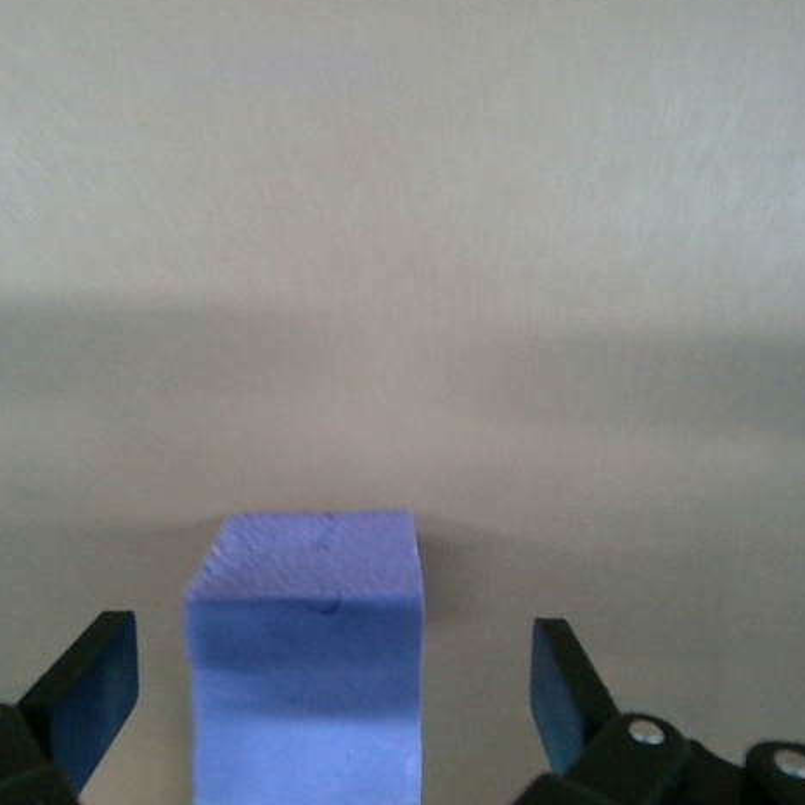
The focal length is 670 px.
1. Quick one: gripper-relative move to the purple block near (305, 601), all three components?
left by 0.6 centimeters / up by 1.5 centimeters / back by 0.7 centimeters
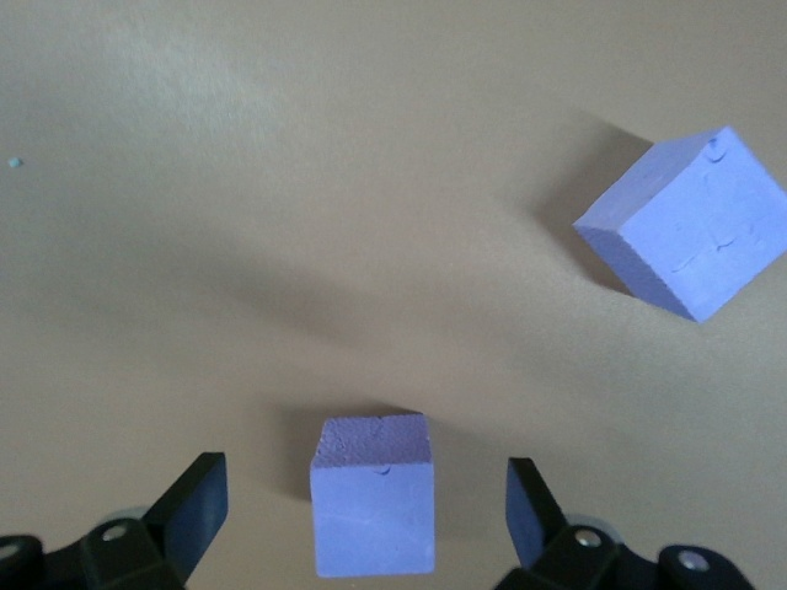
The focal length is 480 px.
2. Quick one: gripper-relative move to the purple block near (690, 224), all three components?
right by 13.6 centimeters / up by 9.1 centimeters / forward by 4.8 centimeters
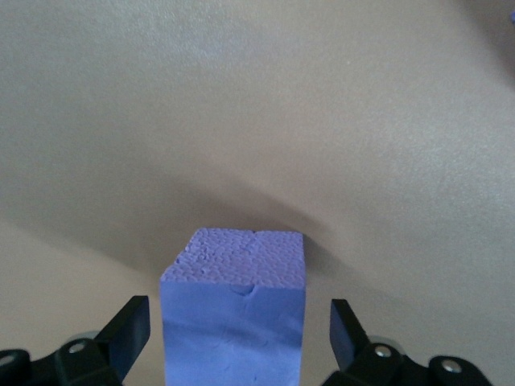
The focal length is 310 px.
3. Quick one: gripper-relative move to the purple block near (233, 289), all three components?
left by 0.0 centimeters / up by 2.9 centimeters / back by 3.8 centimeters
